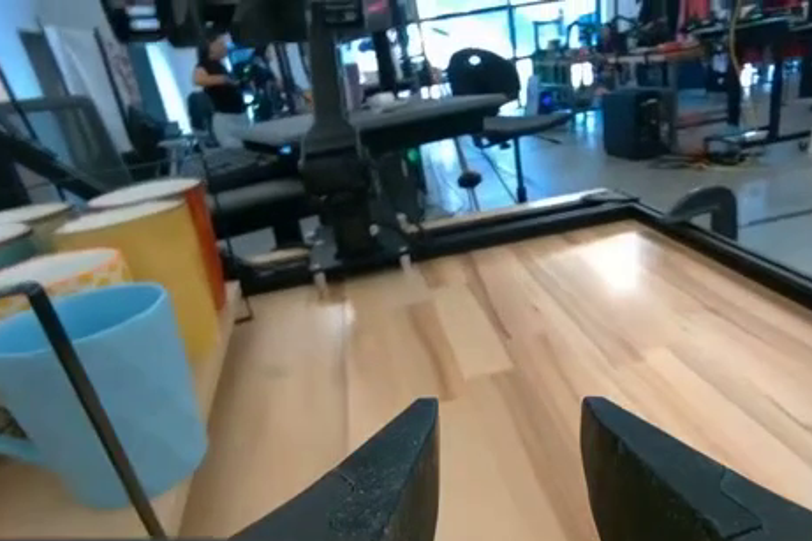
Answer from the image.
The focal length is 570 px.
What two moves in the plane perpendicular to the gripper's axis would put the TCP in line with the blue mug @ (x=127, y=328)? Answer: Go 0.169 m left and 0.041 m down.
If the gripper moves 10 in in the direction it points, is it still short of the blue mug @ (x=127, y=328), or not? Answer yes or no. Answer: no
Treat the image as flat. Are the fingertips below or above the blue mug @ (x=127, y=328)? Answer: In the image, the fingertips are below the blue mug @ (x=127, y=328).
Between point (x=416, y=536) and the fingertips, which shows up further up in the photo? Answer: In the photo, the fingertips appear further up.
